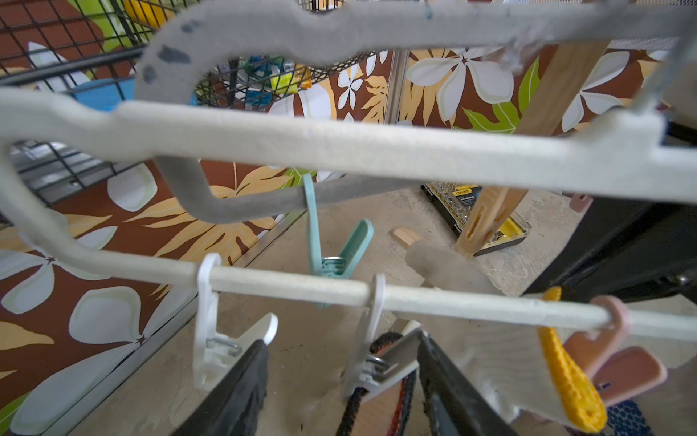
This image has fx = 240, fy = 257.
Comparing how far the point at 150,208 and the point at 313,129 are from the camera, the nearer is the point at 313,129.
The scene depth at the point at 123,28 is 18 cm.
Looking through the camera, the point at 138,412 is about 28 cm away.
